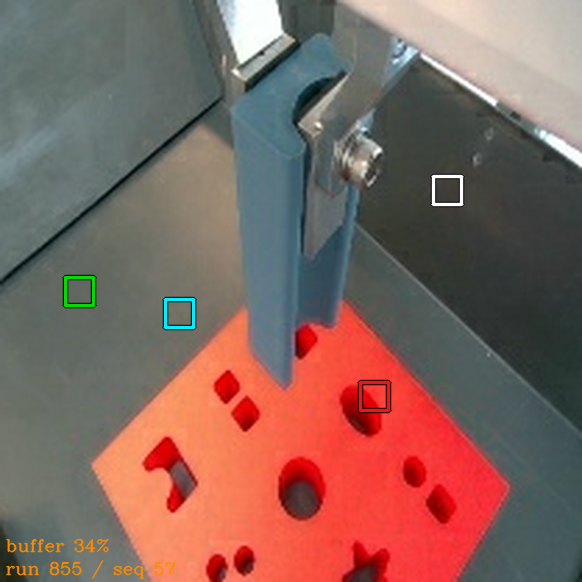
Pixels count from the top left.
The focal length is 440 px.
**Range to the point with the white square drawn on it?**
It's roughly 40.7 cm from the lens.

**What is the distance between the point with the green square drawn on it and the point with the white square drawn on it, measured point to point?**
38.0 cm or so.

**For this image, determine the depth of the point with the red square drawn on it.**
The depth is 36.1 cm.

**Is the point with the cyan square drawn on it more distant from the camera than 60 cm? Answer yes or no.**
no

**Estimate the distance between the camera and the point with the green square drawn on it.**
Estimated at 45.4 cm.

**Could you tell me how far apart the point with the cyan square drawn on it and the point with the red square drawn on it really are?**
That's roughly 20.9 cm.

